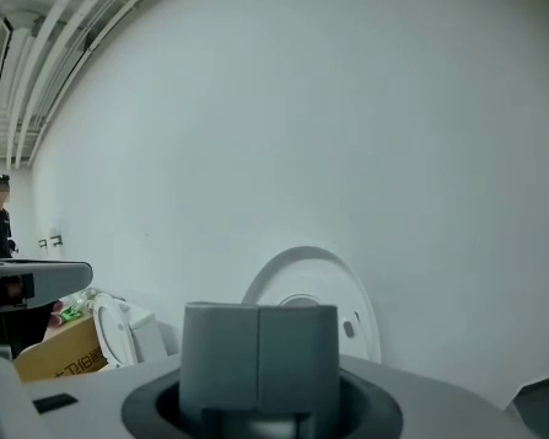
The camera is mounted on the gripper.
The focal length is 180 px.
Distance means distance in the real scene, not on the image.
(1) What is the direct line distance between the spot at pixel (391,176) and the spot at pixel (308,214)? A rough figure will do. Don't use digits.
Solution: twenty-four centimetres
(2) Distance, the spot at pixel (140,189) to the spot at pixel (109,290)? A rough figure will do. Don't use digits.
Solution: seventy-four centimetres
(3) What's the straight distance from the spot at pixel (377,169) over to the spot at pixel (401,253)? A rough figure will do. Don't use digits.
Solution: twenty-three centimetres
